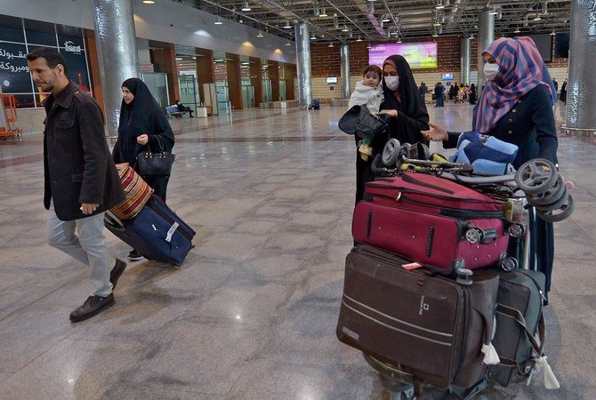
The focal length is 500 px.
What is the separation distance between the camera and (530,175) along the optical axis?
5.34 ft

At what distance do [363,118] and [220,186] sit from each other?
14.5 feet

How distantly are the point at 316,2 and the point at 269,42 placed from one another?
9.70 meters

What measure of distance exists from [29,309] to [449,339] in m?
2.64

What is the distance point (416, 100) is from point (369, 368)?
4.68 ft

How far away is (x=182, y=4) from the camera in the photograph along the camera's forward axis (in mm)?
23234

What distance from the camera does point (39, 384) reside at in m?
2.29

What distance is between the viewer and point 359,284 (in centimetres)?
177

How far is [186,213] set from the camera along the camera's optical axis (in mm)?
5379

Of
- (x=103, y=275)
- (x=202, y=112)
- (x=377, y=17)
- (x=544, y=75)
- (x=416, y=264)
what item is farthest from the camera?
(x=377, y=17)

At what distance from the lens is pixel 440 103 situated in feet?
96.2

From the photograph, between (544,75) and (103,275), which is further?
(103,275)

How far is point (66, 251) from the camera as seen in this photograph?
3051 millimetres

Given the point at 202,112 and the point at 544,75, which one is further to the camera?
the point at 202,112

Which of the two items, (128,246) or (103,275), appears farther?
(128,246)

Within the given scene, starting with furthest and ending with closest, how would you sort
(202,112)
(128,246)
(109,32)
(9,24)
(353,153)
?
(202,112) > (9,24) > (109,32) > (353,153) > (128,246)

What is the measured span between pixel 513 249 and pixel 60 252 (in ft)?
11.7

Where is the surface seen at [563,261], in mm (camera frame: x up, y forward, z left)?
(-440, 3594, -1890)

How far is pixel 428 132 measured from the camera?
2.48 metres

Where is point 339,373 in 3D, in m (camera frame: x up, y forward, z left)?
(-0.78, 2.27, -0.19)

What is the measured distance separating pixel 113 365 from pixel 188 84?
90.3 ft

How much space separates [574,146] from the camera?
959 centimetres

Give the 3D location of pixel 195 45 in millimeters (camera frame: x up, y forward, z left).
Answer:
(7499, 24531, 4992)
